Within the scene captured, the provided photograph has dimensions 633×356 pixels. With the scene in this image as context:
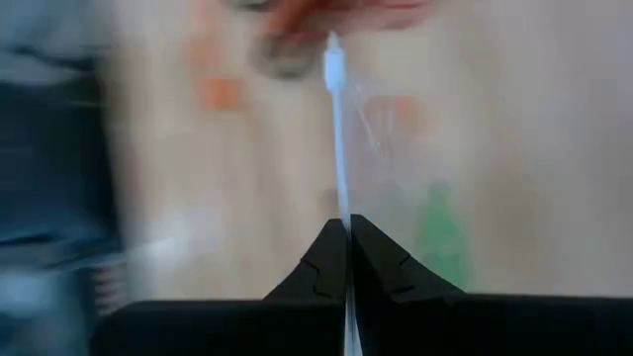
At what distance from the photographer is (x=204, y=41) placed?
14.17 inches

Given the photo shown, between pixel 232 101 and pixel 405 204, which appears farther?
pixel 232 101

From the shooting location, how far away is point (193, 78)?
0.366 meters

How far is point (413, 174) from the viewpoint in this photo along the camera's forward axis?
0.839ft

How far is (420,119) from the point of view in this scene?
0.254 m

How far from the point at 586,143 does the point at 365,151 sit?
150 millimetres

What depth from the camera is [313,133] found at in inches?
11.67

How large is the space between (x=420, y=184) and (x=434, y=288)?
0.203 metres

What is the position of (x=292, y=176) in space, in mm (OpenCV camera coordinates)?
(-21, -1, 306)

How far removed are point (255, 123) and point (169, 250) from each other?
0.189 meters

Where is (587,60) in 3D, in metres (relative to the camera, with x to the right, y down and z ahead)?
(0.178, -0.077, 0.207)

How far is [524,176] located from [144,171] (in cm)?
40.2

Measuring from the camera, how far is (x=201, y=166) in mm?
359

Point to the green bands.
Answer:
(441, 232)

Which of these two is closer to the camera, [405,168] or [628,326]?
[628,326]

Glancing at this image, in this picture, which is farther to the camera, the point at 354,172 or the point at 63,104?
the point at 63,104

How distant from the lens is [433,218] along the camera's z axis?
0.815ft

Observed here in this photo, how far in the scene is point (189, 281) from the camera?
365mm
